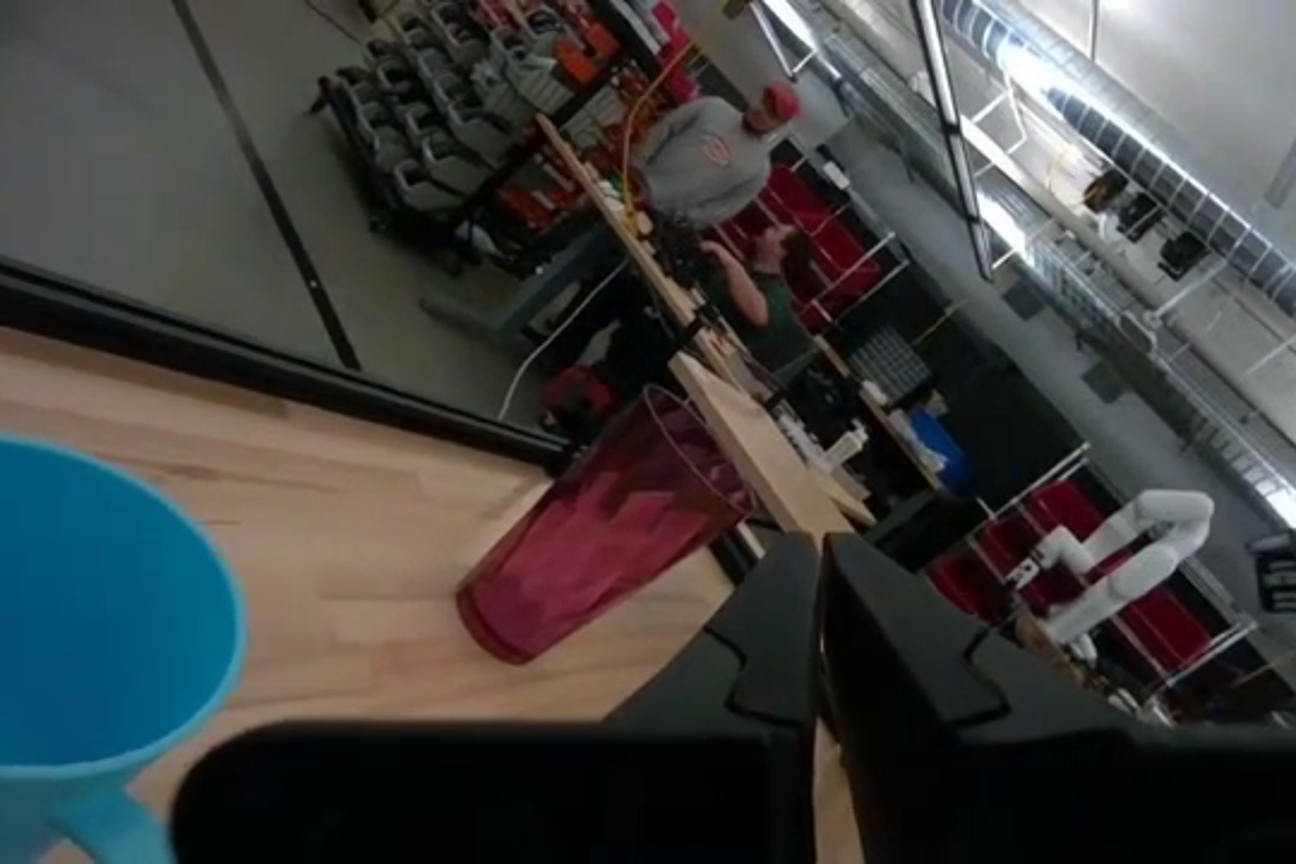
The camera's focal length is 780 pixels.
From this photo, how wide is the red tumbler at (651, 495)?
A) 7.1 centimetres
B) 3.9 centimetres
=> A
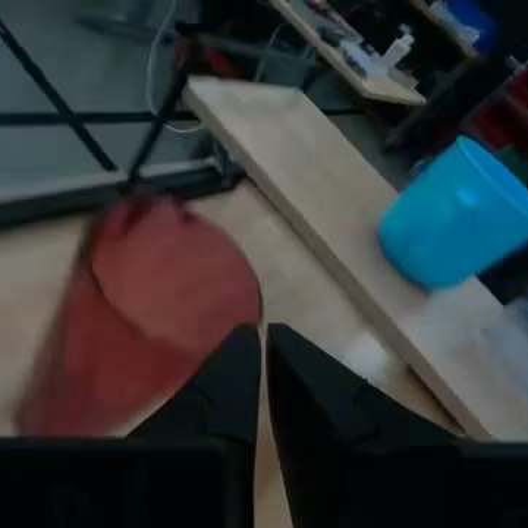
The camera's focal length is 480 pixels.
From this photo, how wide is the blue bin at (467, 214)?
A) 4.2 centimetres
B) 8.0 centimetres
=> B
